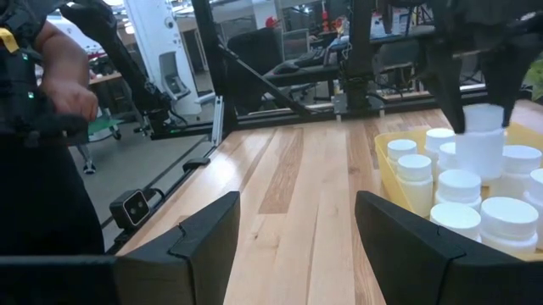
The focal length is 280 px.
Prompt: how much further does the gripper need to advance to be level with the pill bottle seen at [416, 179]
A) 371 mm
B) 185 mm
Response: B

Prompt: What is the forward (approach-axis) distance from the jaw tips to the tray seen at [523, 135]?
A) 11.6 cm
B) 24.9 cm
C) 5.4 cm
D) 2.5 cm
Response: B

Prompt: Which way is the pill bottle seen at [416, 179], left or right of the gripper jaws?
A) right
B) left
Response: A

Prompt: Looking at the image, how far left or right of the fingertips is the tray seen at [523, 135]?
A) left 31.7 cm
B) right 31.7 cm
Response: B

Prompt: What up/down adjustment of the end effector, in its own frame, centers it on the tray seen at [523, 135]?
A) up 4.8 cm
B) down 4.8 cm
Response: B

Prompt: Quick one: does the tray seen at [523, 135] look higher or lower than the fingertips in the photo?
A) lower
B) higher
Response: B

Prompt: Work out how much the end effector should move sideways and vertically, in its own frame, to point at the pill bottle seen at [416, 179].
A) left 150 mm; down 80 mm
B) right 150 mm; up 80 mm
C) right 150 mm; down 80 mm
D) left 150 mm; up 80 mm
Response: C

